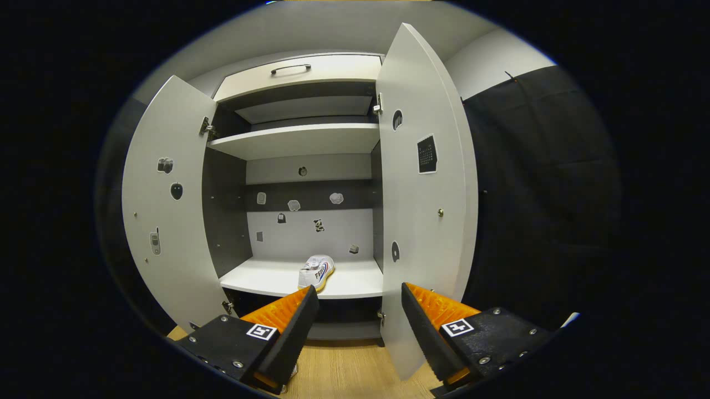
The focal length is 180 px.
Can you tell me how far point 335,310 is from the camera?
0.53 m

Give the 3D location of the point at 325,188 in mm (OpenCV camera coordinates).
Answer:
(-118, -66, 657)

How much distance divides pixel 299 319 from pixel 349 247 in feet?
1.95

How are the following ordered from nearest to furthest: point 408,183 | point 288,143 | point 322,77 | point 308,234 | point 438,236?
point 438,236 → point 408,183 → point 322,77 → point 288,143 → point 308,234

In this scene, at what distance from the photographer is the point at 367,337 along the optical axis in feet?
1.25

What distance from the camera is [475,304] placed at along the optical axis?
69.8 centimetres

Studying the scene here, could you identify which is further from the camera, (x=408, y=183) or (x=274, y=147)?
(x=274, y=147)

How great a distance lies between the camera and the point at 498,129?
2.140 ft

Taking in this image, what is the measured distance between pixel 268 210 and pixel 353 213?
33.5 cm

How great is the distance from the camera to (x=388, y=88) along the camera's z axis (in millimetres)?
272

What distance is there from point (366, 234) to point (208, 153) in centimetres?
64.3

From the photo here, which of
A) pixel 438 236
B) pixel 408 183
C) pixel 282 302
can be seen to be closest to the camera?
pixel 282 302

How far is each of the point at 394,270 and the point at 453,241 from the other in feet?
0.63

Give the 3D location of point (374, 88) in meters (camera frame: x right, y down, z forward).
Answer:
(0.051, -0.373, 0.404)

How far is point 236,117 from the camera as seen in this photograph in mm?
460

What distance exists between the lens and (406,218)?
242 millimetres

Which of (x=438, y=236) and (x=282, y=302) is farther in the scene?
(x=438, y=236)

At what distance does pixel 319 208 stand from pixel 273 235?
232 millimetres

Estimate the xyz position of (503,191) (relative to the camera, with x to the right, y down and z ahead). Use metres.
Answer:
(0.742, -0.073, 0.669)

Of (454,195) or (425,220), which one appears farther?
(425,220)

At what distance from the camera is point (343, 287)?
0.42 meters

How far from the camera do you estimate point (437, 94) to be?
126 millimetres

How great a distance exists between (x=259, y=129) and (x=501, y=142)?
1174mm
